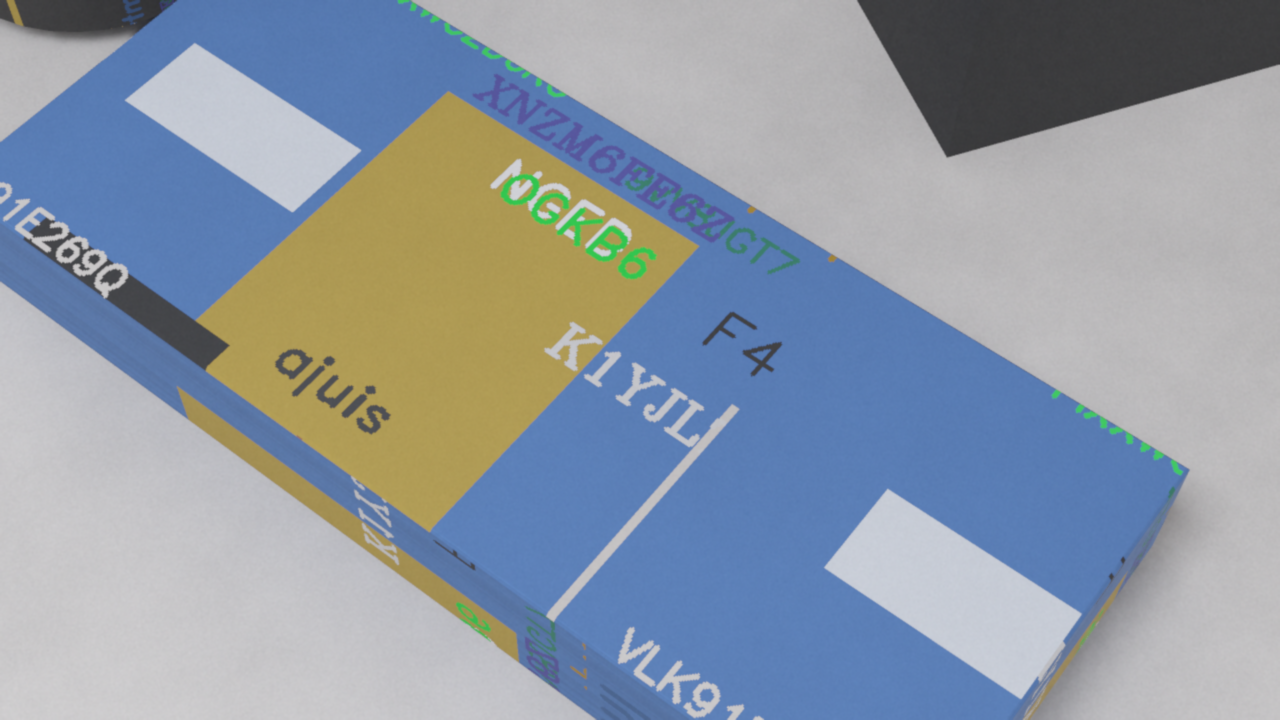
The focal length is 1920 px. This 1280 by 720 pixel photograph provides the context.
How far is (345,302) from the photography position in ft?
1.333

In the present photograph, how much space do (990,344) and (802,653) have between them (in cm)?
11.2

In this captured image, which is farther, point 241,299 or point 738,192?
point 738,192

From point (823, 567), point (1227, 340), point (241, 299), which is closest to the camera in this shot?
point (823, 567)

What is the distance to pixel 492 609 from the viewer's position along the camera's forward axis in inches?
15.15

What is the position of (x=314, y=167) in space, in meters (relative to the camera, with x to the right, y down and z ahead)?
(-0.072, -0.043, 0.426)

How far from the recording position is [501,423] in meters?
0.390

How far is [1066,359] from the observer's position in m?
0.442

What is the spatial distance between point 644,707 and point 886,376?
86 millimetres

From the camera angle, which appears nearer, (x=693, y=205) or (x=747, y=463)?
(x=747, y=463)

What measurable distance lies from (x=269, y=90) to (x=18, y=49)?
3.63 inches

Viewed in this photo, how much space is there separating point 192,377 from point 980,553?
0.168m

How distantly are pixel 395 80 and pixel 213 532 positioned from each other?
0.111m

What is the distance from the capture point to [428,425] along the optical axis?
390 mm

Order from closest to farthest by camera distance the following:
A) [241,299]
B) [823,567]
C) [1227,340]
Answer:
[823,567]
[241,299]
[1227,340]

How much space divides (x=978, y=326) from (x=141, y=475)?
7.59 inches

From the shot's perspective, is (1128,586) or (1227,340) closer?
(1128,586)

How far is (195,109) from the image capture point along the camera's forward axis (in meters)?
0.435

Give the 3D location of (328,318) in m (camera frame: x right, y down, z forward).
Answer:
(-0.066, -0.009, 0.404)

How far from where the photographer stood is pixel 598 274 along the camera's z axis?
411 mm

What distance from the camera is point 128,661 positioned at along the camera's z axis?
0.397m

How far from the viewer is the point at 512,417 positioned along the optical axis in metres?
0.391

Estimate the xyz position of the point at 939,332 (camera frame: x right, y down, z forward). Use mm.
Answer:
(63, -6, 404)
